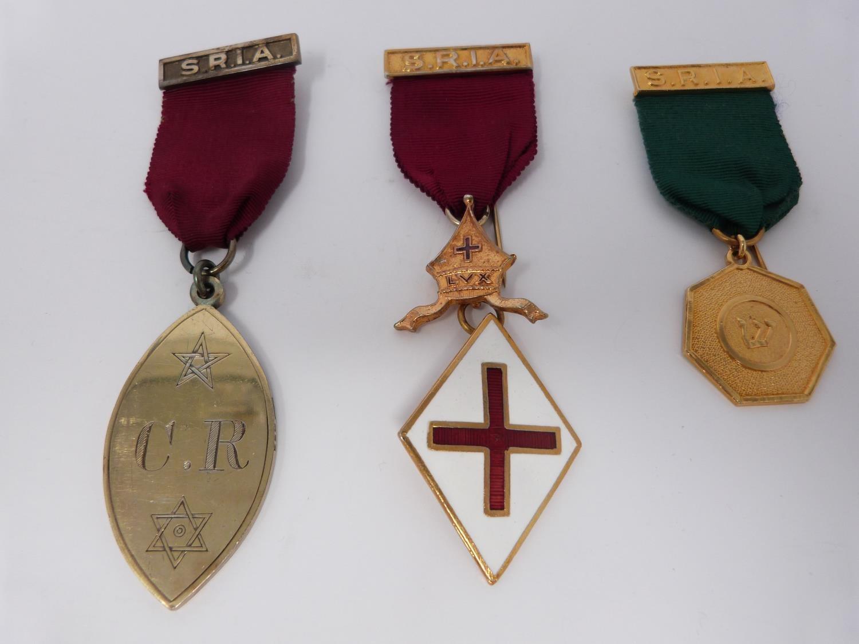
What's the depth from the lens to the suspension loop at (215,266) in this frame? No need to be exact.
Roughly 0.18 m.
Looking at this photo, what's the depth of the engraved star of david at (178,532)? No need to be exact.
Roughly 0.16 m.
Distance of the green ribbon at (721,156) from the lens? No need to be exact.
Roughly 0.19 m.
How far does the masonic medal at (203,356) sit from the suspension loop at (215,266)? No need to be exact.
Roughly 0.02 m.
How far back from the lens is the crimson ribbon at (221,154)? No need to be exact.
Roughly 0.19 m.
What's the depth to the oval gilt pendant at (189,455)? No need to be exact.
Roughly 0.16 m.
